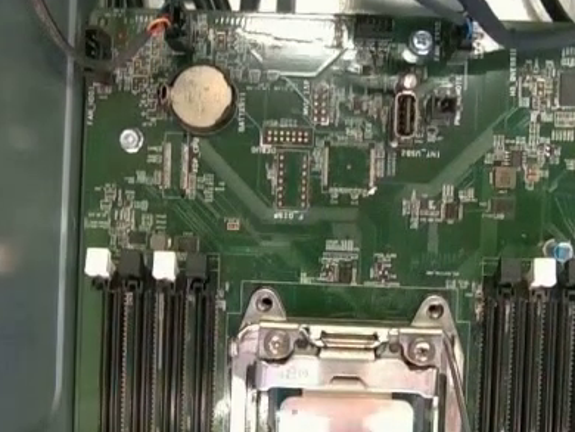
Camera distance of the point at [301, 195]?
About 19.3 centimeters.
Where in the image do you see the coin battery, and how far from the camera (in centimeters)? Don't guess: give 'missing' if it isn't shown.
[204, 99], 19.0 centimeters
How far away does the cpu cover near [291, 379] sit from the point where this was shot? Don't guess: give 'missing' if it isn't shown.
About 18.4 centimeters.
